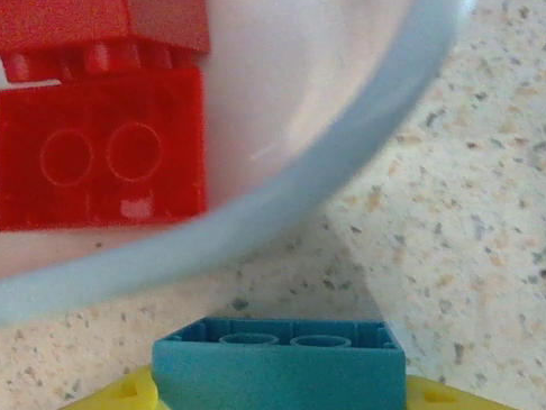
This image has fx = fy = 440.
Q1. Which lies at a shorter distance from the camera: the light blue lego at pixel (281, 393) or the white container at pixel (258, 225)?
[A] the light blue lego
[B] the white container
A1. A

Q2. please estimate depth for the surface at (539, 295)
[A] 10.1 centimetres
[B] 16.5 centimetres
A2. A

Q3. How far would I have to move to get from the light blue lego at pixel (281, 393) to the surface at (23, 212) in a straight line?
[A] 6.7 centimetres
[B] 3.2 centimetres
[C] 0.7 centimetres
[D] 1.5 centimetres
A3. A

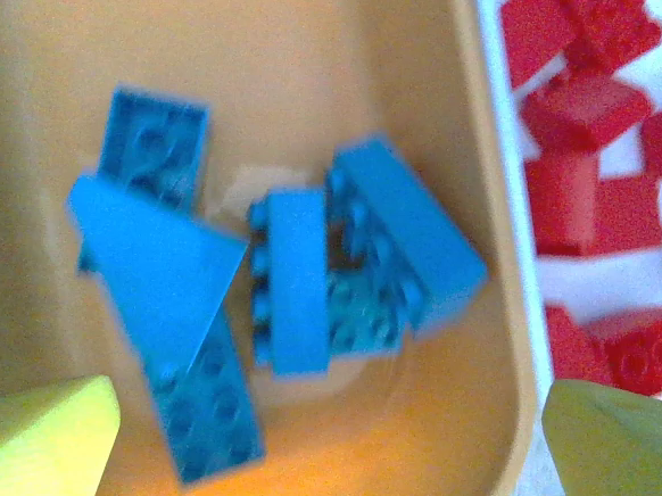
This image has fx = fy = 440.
Q4. Which lies at a shorter distance from the camera: the orange-yellow container at pixel (494, 307) or the surface at (572, 294)?
[A] the surface at (572, 294)
[B] the orange-yellow container at pixel (494, 307)
A4. B

Q5. please estimate depth for the surface at (217, 142)
[A] 34.7 centimetres
[B] 17.4 centimetres
A5. B

Q6. How far would I have to move to get from the surface at (154, 68) to the surface at (404, 94) in a straight line?
[A] 4.9 centimetres
[B] 2.5 centimetres
[C] 9.7 centimetres
[D] 1.3 centimetres
A6. C

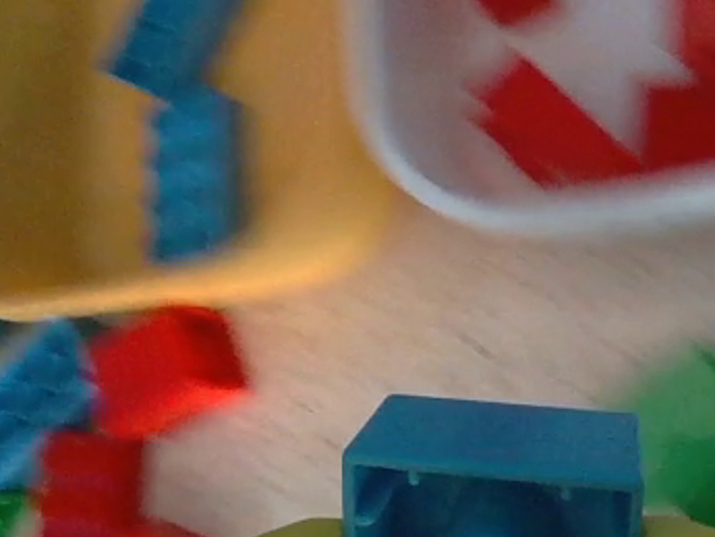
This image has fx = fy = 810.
Q7. Which lies at a shorter distance from the camera: the surface at (467, 83) or the surface at (568, 144)?
[A] the surface at (467, 83)
[B] the surface at (568, 144)
A7. B

Q8. please estimate depth for the white tray at pixel (355, 63)
[A] 22.1 centimetres
[B] 10.3 centimetres
A8. A

Q9. How far would I have to move to get from the surface at (684, 17) to the surface at (568, 144) in a straight line?
[A] 4.5 centimetres
[B] 2.1 centimetres
A9. A

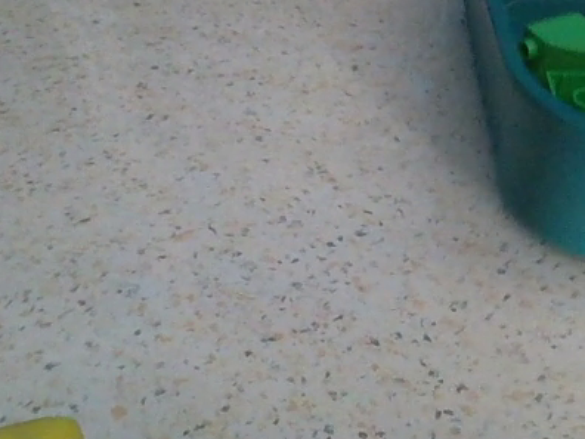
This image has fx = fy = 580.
Q10. Which lies at a shorter distance from the camera: the surface at (130, 73) or the surface at (284, 185)?
[A] the surface at (284, 185)
[B] the surface at (130, 73)
A10. A

Q11. please estimate depth for the surface at (467, 108)
[A] 12.3 centimetres
[B] 26.2 centimetres
A11. B

Q12. How far would I have to move to get from the surface at (164, 48) to the surface at (504, 321) in a straight line?
[A] 32.4 centimetres
[B] 22.1 centimetres
[C] 15.0 centimetres
A12. B

